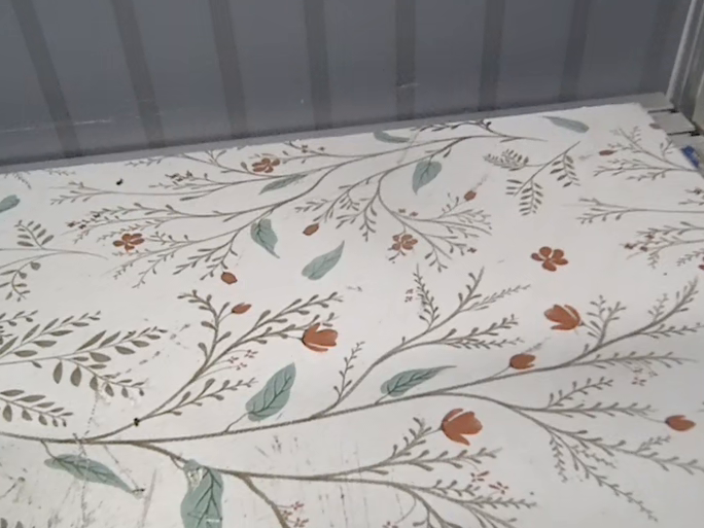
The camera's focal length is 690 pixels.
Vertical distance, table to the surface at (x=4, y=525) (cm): 0.0
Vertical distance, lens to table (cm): 20.3
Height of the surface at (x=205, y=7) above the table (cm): 6.2
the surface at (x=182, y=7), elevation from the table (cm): 6.3
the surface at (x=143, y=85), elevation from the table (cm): 2.2
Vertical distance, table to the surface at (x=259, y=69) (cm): 2.4
